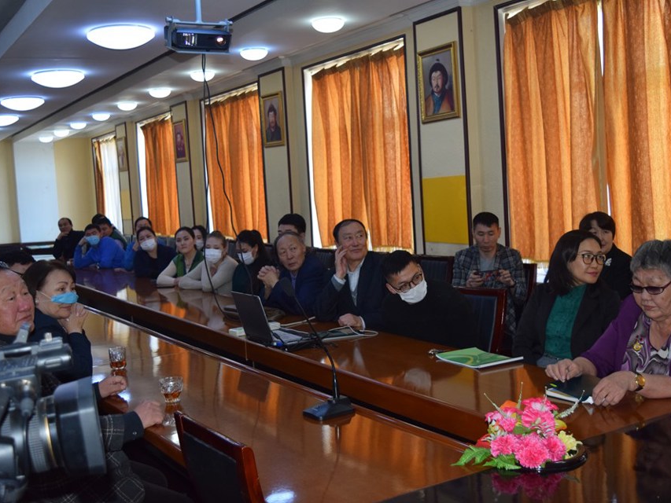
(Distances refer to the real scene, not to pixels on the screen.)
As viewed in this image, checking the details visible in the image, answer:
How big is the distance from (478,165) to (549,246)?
0.82m

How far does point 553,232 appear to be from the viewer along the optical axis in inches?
200

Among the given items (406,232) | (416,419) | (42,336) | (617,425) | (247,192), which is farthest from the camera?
(247,192)

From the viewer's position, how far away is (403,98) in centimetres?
629

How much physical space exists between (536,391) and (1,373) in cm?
186

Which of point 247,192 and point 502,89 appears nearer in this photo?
point 502,89

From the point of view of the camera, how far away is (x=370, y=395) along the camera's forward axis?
270 centimetres

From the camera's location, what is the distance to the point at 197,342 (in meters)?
4.54

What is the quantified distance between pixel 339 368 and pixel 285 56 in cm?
514

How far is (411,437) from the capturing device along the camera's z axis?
2.11m

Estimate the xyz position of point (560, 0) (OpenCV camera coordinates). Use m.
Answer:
(1.44, -1.61, 4.83)

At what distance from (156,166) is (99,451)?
10.6 metres

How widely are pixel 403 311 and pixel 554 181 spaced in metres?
2.11

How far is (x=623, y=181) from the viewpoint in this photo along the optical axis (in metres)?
4.59

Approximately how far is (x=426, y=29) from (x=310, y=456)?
433 centimetres

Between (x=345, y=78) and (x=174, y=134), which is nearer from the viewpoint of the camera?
(x=345, y=78)

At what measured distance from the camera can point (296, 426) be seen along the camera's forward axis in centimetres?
225

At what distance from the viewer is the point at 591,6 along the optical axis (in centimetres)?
466

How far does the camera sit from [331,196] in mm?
7383

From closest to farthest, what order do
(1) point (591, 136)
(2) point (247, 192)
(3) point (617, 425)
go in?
(3) point (617, 425), (1) point (591, 136), (2) point (247, 192)

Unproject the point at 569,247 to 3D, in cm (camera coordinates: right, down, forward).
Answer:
(94, -1, 302)

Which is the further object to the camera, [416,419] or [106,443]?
[416,419]

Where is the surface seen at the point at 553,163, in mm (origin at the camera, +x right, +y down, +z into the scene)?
(1462, -594, 5061)
